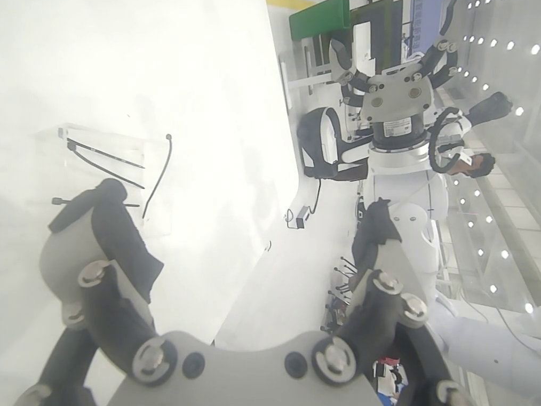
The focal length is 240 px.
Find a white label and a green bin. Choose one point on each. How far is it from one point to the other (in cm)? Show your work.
White label: pixel (400, 127), depth ≈ 29.6 cm
Green bin: pixel (326, 16), depth ≈ 200.3 cm
Gap in the image plane ≈ 149.4 cm
Depth gap = 200.3 − 29.6 = 170.7 cm
Distance = √(gap in the image plane² + depth gap²) = √(149.4² + 170.7²) = 226.8 cm
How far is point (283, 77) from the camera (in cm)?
209.0
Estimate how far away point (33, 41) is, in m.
0.181
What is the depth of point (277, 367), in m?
0.058
